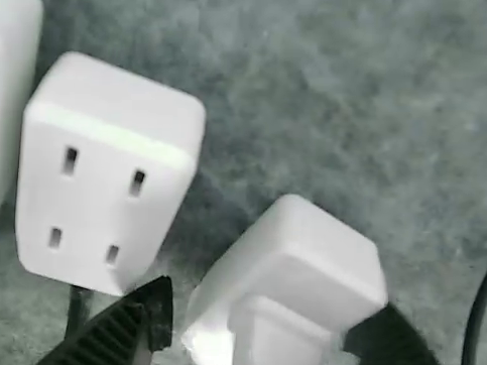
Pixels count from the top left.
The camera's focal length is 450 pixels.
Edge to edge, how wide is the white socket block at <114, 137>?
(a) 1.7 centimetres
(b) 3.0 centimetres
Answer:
(b)
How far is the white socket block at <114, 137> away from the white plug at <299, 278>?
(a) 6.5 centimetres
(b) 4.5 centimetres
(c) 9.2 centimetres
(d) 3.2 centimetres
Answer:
(b)
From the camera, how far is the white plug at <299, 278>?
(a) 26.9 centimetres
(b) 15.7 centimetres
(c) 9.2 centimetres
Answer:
(c)
